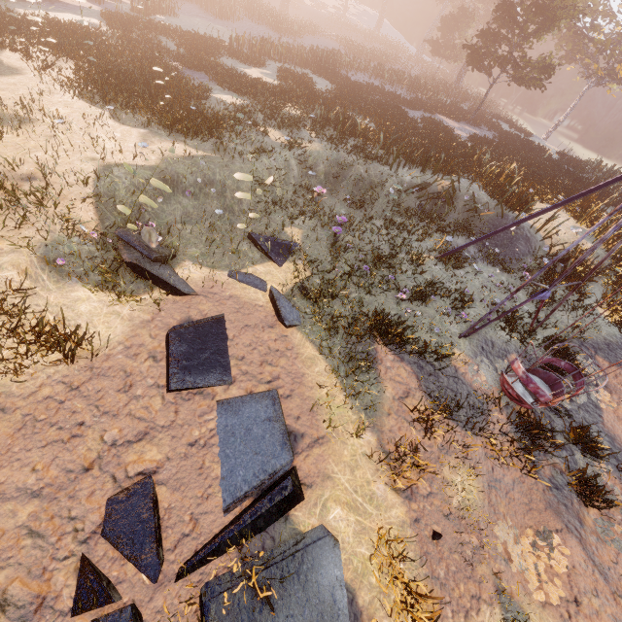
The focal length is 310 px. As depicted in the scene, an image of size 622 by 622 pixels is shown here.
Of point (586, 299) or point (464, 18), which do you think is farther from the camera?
point (464, 18)

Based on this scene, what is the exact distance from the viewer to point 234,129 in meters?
10.8

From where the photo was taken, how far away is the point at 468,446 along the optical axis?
20.4ft

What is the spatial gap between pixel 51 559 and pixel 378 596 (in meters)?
4.09

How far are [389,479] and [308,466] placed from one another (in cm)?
142

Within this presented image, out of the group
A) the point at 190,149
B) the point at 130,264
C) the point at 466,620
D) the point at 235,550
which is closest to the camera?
the point at 235,550

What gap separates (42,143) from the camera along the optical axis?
7.82 meters

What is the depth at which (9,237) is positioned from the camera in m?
5.99

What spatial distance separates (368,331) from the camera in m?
7.58

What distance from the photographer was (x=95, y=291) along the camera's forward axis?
593 cm

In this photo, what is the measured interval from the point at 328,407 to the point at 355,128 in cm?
1362

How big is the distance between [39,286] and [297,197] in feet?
26.5

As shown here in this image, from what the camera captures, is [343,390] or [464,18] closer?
[343,390]

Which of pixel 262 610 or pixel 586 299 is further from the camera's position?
pixel 586 299

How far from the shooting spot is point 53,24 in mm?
13398

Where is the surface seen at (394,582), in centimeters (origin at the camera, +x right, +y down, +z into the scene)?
(115, 376, 430)

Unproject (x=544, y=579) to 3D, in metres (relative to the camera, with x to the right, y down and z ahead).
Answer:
(3.85, 4.42, 5.12)

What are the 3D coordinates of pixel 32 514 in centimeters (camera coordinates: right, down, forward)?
(-336, 246, 375)

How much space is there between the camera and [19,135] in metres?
7.92

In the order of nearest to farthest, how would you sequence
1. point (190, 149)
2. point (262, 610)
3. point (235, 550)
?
point (262, 610)
point (235, 550)
point (190, 149)

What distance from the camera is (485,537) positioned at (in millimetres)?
5211

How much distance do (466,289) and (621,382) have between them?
5.08m

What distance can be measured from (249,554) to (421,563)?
2.57 m
